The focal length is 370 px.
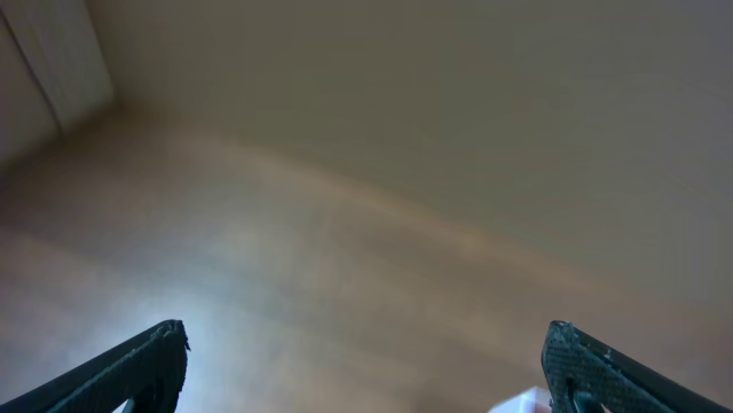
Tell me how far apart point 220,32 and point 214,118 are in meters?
0.16

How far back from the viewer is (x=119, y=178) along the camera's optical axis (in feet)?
1.83

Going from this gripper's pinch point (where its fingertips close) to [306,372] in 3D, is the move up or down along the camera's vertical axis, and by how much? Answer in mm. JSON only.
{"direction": "down", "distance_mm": 156}

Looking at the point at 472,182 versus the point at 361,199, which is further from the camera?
the point at 361,199

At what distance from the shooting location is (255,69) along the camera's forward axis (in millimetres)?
524

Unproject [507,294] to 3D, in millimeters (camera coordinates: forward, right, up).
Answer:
(551, 210, -129)

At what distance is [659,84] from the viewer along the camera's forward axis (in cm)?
36.7

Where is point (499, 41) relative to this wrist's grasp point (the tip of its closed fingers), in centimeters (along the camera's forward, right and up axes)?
(29.5, 14.1, 20.8)

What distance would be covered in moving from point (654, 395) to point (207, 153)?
2.173 ft

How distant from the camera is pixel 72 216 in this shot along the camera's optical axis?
0.50m

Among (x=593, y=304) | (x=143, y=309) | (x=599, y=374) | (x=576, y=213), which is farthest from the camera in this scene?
(x=593, y=304)

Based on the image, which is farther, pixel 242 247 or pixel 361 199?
pixel 361 199

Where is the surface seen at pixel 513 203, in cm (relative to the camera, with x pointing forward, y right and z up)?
(53.6, 21.2, 0.5)

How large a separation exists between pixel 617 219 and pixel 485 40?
11.96 inches

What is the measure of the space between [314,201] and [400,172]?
14.7cm

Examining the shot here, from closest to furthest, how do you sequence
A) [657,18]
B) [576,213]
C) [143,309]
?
[657,18], [143,309], [576,213]

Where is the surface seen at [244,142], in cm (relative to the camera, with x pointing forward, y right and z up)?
(63.7, -21.0, 11.0)

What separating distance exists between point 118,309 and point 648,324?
737 mm

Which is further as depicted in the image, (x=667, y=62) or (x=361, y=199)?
(x=361, y=199)

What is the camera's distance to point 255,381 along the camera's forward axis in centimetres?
41.0

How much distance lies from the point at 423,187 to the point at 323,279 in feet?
0.67

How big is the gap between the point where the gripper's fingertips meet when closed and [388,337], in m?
0.40

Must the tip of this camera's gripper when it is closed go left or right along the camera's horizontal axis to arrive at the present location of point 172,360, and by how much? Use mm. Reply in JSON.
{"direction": "left", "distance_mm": 46}

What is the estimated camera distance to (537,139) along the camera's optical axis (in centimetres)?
45.5

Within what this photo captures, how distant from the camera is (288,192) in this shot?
606 mm

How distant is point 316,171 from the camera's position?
2.046 feet

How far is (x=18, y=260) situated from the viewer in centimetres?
44.8
